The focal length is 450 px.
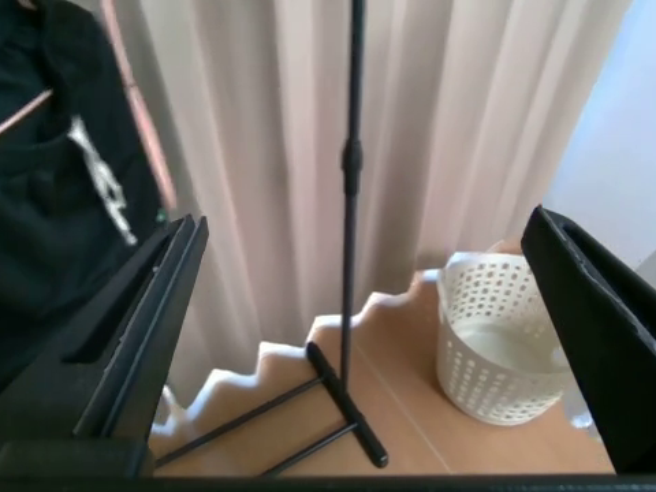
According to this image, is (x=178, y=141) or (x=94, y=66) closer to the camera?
(x=94, y=66)

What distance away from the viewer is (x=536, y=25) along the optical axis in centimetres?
104.3

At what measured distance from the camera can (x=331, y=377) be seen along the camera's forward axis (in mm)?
1323

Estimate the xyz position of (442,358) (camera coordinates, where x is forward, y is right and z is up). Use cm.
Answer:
(119.9, 30.6, -30.2)

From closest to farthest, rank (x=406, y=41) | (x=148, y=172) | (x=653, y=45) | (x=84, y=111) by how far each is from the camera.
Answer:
(x=84, y=111)
(x=148, y=172)
(x=406, y=41)
(x=653, y=45)

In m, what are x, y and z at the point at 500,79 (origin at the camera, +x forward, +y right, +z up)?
(1.106, 0.430, 0.414)

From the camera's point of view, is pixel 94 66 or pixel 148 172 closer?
pixel 94 66

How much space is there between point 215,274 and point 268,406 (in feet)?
1.64

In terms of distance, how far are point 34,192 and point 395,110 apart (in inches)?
29.79

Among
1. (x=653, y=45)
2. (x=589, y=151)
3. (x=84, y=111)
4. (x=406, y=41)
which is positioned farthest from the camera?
(x=589, y=151)

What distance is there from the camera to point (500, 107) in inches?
46.36

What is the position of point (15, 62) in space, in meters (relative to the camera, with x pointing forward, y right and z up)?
(0.468, -0.327, 0.193)

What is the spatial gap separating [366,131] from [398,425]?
80.5 centimetres

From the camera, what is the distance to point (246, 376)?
4.373ft

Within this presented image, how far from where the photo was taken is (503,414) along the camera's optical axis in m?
1.17

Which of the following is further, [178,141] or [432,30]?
[432,30]

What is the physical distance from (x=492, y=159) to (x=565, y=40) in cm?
34.8

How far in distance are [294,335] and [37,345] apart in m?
0.91

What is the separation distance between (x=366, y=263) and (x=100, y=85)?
919 millimetres

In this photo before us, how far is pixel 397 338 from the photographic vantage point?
1.46 m

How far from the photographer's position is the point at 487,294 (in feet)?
4.45

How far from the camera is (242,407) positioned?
1297mm

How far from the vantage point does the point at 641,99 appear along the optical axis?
1.22 m
